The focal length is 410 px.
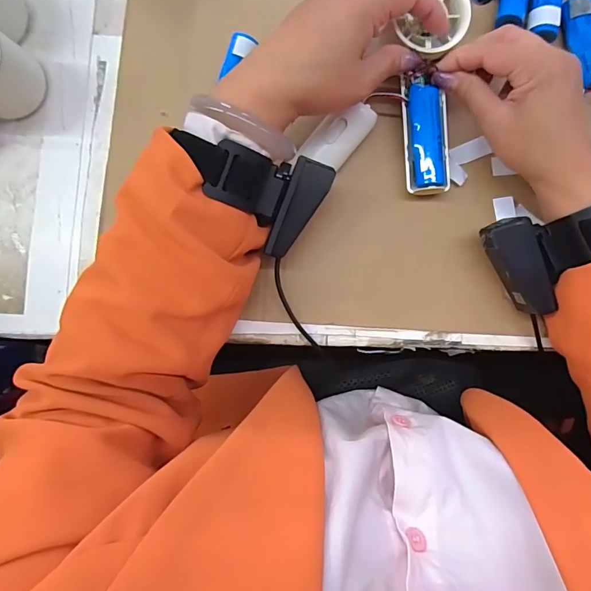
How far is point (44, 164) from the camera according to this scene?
0.335 metres

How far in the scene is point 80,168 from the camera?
1.096ft

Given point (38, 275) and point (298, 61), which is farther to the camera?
point (38, 275)

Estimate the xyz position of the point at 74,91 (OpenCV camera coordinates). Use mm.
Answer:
(-172, -163, 333)

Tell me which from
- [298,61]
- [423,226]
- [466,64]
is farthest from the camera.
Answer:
[423,226]

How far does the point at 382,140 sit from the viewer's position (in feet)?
1.013

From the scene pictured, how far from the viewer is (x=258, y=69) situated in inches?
8.99

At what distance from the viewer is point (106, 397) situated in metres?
0.253

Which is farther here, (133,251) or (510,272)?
(510,272)

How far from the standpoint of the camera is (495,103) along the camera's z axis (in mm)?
256

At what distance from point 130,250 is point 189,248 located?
31mm

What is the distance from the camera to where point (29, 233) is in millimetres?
335

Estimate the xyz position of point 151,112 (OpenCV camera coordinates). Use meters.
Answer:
(-0.112, -0.148, 0.332)

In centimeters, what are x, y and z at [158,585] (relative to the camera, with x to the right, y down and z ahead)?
(-4.7, 10.2, 16.3)

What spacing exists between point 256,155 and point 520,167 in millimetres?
178

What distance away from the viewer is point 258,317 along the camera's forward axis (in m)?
0.324

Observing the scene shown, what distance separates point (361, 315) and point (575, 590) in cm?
19.6

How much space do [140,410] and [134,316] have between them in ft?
0.190

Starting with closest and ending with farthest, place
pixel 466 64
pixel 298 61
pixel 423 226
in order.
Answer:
pixel 298 61 → pixel 466 64 → pixel 423 226

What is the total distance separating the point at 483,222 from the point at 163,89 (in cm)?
27.6

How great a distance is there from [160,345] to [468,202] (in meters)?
0.243

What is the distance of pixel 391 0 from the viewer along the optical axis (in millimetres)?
229
